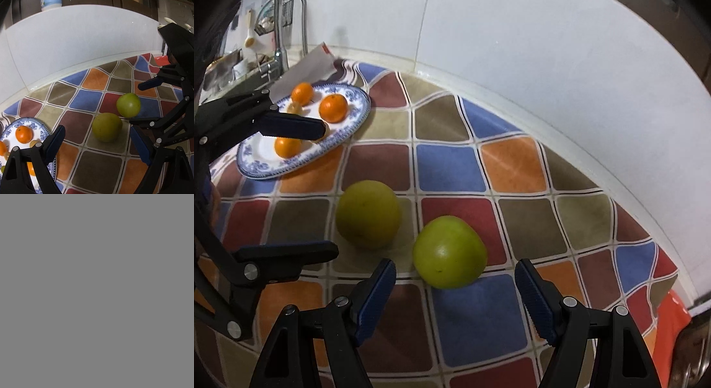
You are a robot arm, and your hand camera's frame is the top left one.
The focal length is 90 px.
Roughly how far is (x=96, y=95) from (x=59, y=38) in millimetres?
183

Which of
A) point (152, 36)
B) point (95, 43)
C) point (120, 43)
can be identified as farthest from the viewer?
point (152, 36)

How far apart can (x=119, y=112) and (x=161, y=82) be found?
3.97 inches

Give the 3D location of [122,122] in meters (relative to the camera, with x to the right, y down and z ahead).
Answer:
(0.041, 0.041, 0.140)

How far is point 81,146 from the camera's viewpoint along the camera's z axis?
0.143m

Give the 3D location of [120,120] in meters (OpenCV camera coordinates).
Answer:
(0.036, 0.036, 0.137)

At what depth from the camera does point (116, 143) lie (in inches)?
5.61

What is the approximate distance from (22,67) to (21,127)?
0.493 feet

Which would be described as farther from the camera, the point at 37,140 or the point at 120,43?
the point at 120,43

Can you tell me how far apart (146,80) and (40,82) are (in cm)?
33.7

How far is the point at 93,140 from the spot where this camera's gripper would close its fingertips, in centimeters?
4.4

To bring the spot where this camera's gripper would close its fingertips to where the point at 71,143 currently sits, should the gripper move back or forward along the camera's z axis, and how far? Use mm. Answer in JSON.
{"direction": "forward", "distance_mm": 20}

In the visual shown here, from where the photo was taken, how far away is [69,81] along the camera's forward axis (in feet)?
0.786

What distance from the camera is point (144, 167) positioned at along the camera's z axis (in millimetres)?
101

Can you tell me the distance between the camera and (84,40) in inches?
8.82

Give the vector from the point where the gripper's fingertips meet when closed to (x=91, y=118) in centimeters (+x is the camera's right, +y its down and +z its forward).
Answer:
(-1.2, 0.4, 5.9)

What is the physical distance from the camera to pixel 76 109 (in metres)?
0.209

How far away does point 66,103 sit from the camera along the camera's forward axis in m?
0.228

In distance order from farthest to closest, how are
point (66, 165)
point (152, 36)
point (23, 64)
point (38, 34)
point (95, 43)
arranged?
point (152, 36), point (95, 43), point (23, 64), point (38, 34), point (66, 165)

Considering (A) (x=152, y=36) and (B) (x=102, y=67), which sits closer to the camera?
(B) (x=102, y=67)

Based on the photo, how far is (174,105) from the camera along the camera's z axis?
18.6 cm

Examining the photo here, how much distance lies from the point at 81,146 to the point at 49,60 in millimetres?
221

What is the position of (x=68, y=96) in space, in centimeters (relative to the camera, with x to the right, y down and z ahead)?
(-7.8, -0.1, 24.3)

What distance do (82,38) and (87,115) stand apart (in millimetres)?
208

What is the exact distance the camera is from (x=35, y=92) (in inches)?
8.29

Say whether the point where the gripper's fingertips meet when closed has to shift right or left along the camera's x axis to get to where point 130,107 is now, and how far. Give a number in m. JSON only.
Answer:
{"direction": "right", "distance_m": 0.060}

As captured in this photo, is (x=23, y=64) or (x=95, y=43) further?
(x=95, y=43)
